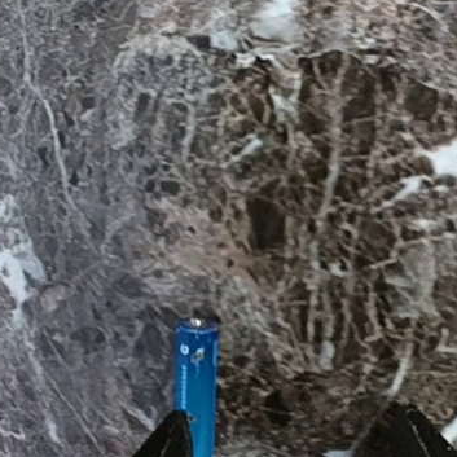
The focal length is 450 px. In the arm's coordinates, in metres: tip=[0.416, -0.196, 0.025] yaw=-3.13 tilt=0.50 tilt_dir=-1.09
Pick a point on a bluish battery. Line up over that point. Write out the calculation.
Bluish battery: pixel (196, 394)
Going straight down, the gripper lands at: (301, 413)
Gap right in the picture ≈ -0.026 m
Gap up in the picture ≈ 0.005 m
Picture right, in the arm's axes = (cos(yaw), sin(yaw)) = (cos(-3.13), sin(-3.13)) = (-1.000, -0.012)
Picture up, in the arm's axes = (-sin(yaw), cos(yaw)) = (0.012, -1.000)
Move = gap right × picture right + gap up × picture up = -0.026 × (-1.000, -0.012) + 0.005 × (0.012, -1.000) = (0.026, -0.005) m
Goal = tip + move = (0.416, -0.196) + (0.026, -0.005) = (0.442, -0.201) m
Length of the move = √(0.026² + (-0.005)²) = 0.026 m
Lined up already (within 0.02 m)? 0.026 ≥ 0.02, so no
